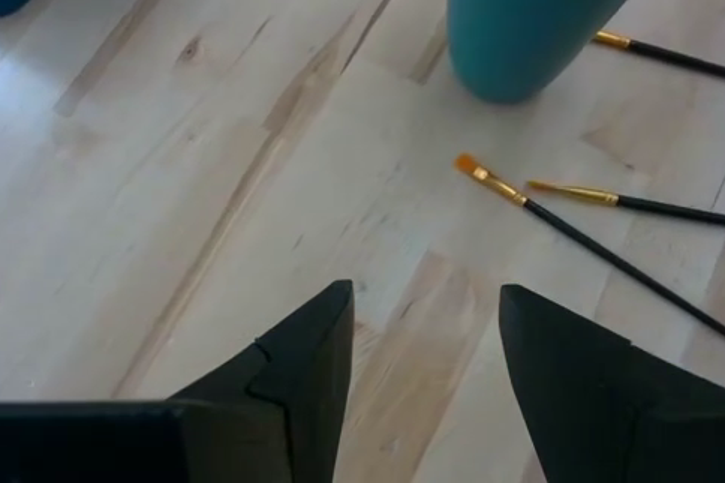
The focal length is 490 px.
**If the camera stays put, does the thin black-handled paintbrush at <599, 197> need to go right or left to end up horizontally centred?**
Left.

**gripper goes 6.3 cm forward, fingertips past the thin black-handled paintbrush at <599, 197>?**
Nope.

